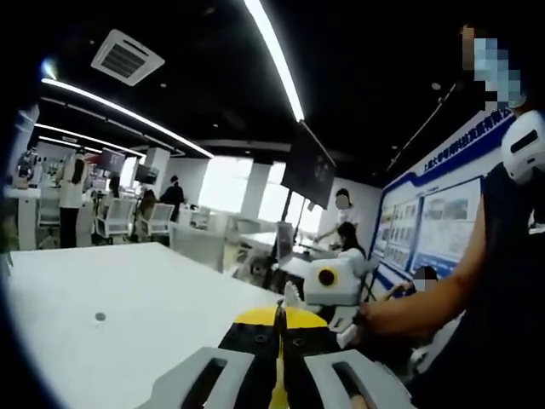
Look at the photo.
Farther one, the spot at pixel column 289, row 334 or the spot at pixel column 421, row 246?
the spot at pixel column 421, row 246
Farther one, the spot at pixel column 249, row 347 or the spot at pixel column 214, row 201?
the spot at pixel column 214, row 201
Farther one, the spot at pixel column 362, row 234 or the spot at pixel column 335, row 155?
the spot at pixel column 362, row 234
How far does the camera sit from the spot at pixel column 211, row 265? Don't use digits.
one hundred fifteen centimetres
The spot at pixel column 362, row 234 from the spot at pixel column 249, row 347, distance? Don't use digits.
four hundred sixty-one centimetres
